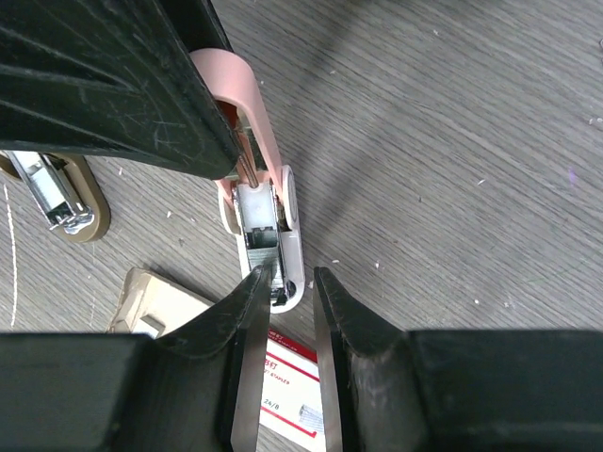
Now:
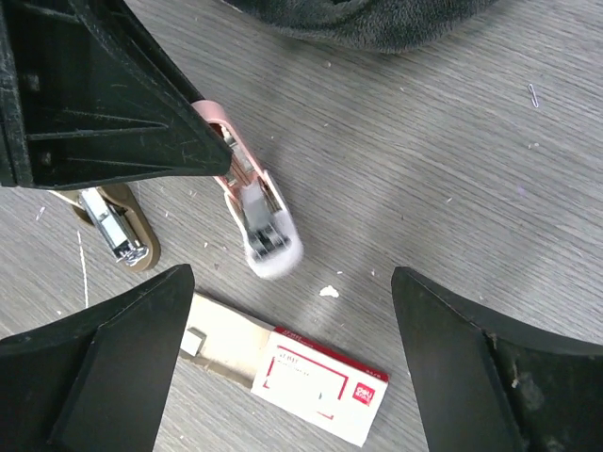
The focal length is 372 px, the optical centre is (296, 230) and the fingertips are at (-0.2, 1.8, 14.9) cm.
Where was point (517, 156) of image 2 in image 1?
[573, 133]
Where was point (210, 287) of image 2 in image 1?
[172, 268]
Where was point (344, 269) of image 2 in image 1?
[341, 258]
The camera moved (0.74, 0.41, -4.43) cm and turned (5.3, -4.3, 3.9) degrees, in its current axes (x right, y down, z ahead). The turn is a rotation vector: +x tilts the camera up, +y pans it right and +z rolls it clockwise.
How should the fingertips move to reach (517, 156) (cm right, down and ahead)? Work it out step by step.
Match in image 1: (573, 133)
Lens distortion: small
Without the rotation = (573, 133) rotated by (-5.3, 4.3, -3.9) degrees = (605, 144)
Shift in x = 605 - 517 = 88 px
Pixels from centre = 605 - 296 = 309 px
Depth = (focal length * move right - pixels from centre * move ahead) / shift = (372 * 0.74 - 309 * (-4.43)) / 88 = (275.28 - (-1368.87)) / 88 = 1644.15 / 88 = 18.7 cm
Right of the camera ~ 11.3 cm
Down from the camera ~ -3.7 cm
Offset = (right, down, depth) - fingertips = (11.3, -3.7, 18.7) - (-0.2, 1.8, 14.9) = (11.5, -5.5, 3.8) cm
Between the fingers? no
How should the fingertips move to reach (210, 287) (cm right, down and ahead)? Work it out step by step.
Match in image 1: (172, 268)
Lens distortion: small
Without the rotation = (172, 268) rotated by (-5.3, 4.3, -3.9) degrees = (205, 309)
Shift in y = 309 - 287 = 22 px
Pixels from centre = 309 - 230 = 79 px
Depth = (focal length * move down - pixels from centre * move ahead) / shift = (372 * 0.41 - 79 * (-4.43)) / 22 = (152.52 - (-349.97)) / 22 = 502.49 / 22 = 22.8 cm
Right of the camera = (x - centre x) * depth / focal length = (210 - 296) * 22.8 / 372 = -5.3 cm
Down from the camera = (y - centre y) * depth / focal length = (287 - 230) * 22.8 / 372 = 3.5 cm
Offset = (right, down, depth) - fingertips = (-5.3, 3.5, 22.8) - (-0.2, 1.8, 14.9) = (-5.1, 1.7, 7.9) cm
Between the fingers? no
